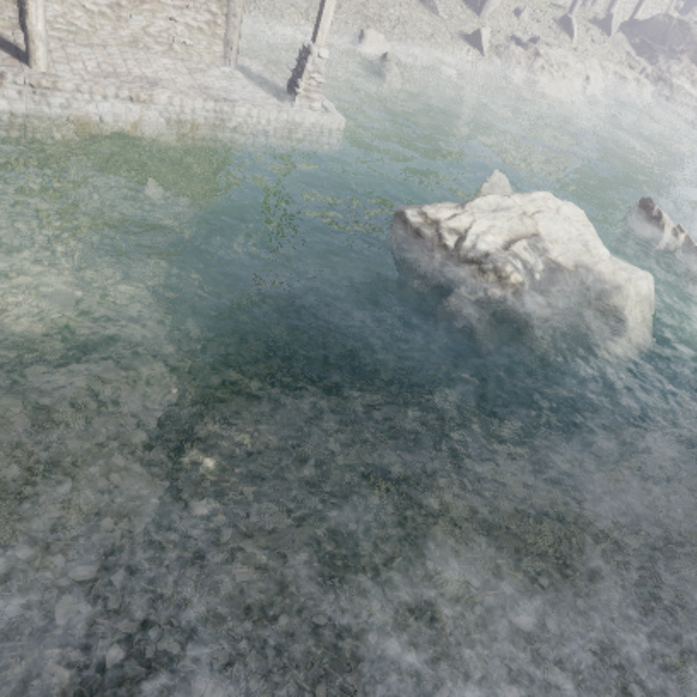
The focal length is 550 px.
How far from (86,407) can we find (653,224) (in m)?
15.3

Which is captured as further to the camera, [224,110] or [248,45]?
[248,45]

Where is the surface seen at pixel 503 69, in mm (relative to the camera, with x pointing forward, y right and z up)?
(23957, 6729, 12145)

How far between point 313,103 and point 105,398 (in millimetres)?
10906

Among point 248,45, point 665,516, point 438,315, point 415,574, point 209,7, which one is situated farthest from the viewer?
point 248,45

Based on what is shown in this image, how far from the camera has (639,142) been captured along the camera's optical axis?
24544 mm

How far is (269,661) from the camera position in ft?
19.2

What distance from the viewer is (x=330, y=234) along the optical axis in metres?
12.9

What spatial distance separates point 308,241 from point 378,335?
124 inches

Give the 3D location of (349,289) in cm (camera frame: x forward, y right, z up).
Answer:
(1160, 2, 124)

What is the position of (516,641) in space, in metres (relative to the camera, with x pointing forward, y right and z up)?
(6.64, 2.06, -3.59)

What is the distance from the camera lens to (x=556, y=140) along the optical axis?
2150 cm

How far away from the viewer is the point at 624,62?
29342mm

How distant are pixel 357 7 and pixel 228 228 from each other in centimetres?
1585

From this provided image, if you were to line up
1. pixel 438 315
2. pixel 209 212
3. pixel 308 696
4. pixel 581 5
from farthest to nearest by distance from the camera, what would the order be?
pixel 581 5
pixel 209 212
pixel 438 315
pixel 308 696

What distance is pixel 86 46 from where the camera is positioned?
1371 cm

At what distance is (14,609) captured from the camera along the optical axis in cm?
562

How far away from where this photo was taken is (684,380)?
41.8 ft

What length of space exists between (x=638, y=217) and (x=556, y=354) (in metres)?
7.05

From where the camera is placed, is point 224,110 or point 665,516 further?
point 224,110

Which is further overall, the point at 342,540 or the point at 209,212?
the point at 209,212

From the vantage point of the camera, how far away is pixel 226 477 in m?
7.50

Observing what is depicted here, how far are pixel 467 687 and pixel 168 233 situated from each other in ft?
31.2
